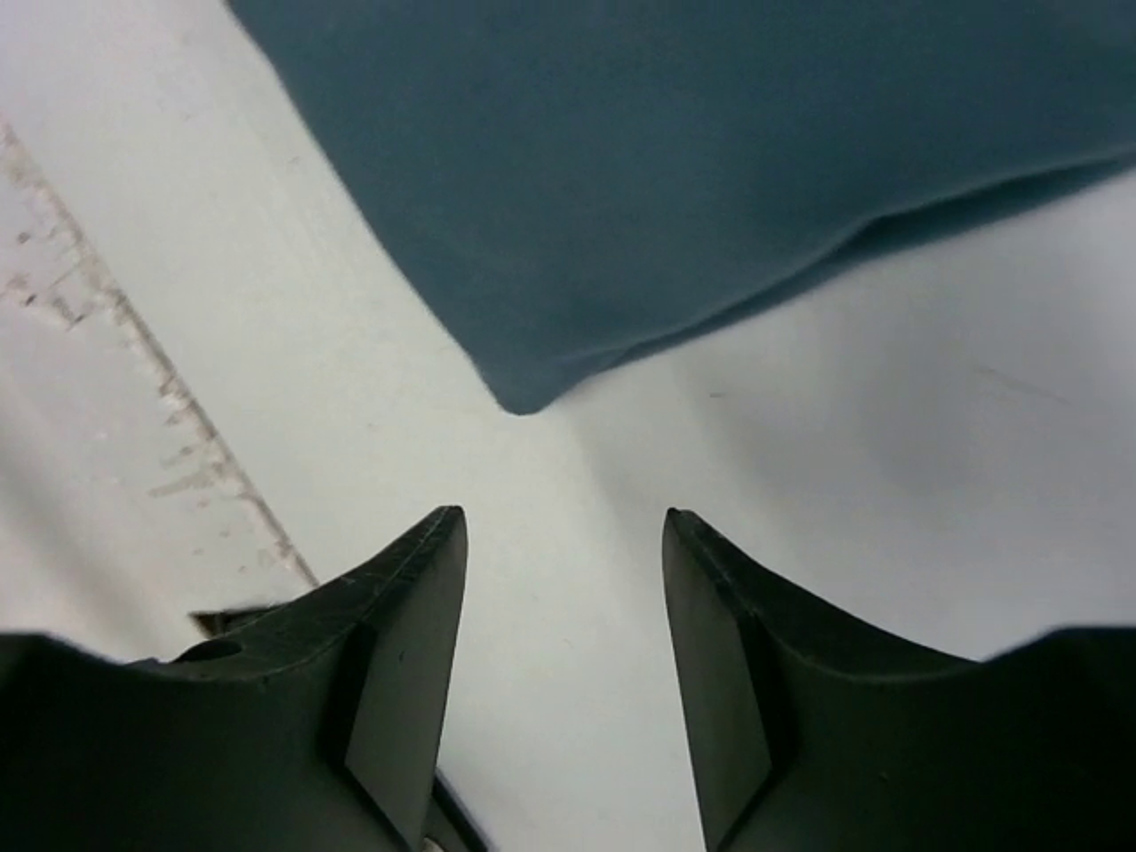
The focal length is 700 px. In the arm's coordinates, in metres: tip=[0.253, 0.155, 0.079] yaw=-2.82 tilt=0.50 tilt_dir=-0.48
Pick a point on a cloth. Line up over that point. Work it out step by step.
Cloth: pixel (597, 181)
Spot straight below the gripper: (655, 377)
Error right in the picture ≈ -0.015 m
Error up in the picture ≈ 0.058 m
Picture right, in the arm's axes = (cos(yaw), sin(yaw)) = (cos(-2.82), sin(-2.82)) = (-0.949, -0.316)
Picture up, in the arm's axes = (-sin(yaw), cos(yaw)) = (0.316, -0.949)
Move = error right × picture right + error up × picture up = -0.015 × (-0.949, -0.316) + 0.058 × (0.316, -0.949) = (0.033, -0.050) m
Target = tip + move = (0.253, 0.155) + (0.033, -0.050) = (0.286, 0.105) m
Distance to move = √(0.033² + (-0.050)²) = 0.060 m
Lined up to begin with (within 0.02 m)? 0.060 ≥ 0.02, so no
